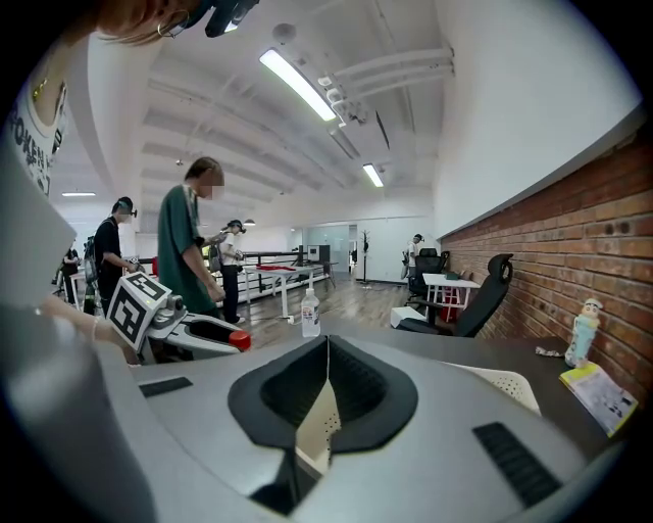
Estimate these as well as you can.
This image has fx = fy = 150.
**Question:** Is the camera more than 0.37m away from the spot at <239, 348>? Return a boolean.
**Answer:** false

**Question:** The spot at <450, 313> — depth? Tell me briefly.
**Answer:** The scene depth at the spot at <450, 313> is 2.00m.

**Question:** Depth to the spot at <344, 158>, please. Tell me briefly.
**Answer:** The spot at <344, 158> sits 3.64m from the camera.

**Question:** Tell me which of the spot at <269, 271> and the spot at <388, 263> sits nearer to the lens. Use a full sentence.
**Answer:** Looking at the spot at <269, 271> and the spot at <388, 263>, what sits nearer the lens is the spot at <269, 271>.

